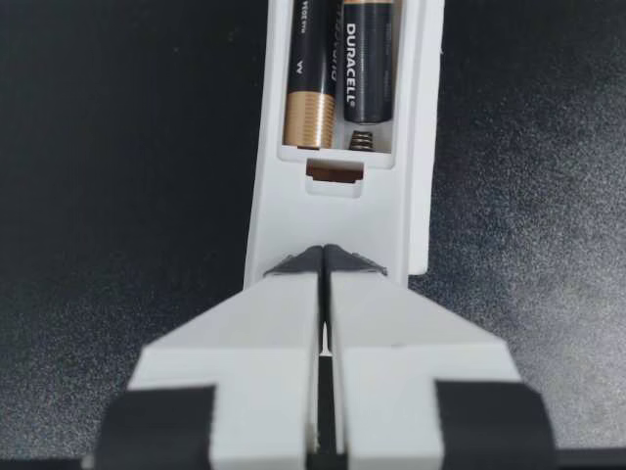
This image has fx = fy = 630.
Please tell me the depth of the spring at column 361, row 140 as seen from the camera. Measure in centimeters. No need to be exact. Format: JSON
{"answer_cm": 17}
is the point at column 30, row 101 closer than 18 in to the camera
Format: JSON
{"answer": true}
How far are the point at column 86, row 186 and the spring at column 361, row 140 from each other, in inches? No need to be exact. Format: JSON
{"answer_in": 3}
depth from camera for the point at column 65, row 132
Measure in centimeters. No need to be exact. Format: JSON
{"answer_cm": 19}
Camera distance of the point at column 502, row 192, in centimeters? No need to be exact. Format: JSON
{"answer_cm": 19}
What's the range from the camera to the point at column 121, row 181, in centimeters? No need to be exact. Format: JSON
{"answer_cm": 19}
